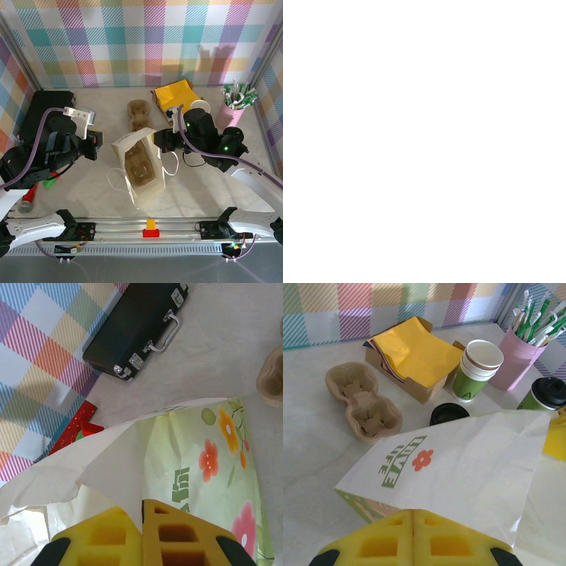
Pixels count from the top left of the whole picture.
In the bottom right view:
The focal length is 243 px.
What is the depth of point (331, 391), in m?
0.52
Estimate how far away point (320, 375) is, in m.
0.60
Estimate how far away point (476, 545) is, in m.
0.07
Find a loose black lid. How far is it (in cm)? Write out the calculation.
Location: (449, 413)
Edges: (430, 416), (464, 408)
Span in pixels = sqrt((464 - 430)^2 + (416 - 408)^2) = 35 px
Physical span ≈ 8.0 cm
Depth = focal length * physical span / span in pixels = 243 * 8.0 / 35 = 55.5 cm
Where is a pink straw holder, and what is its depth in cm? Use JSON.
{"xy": [517, 357], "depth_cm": 60.5}
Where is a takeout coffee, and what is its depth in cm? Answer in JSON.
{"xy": [547, 394], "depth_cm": 54.8}
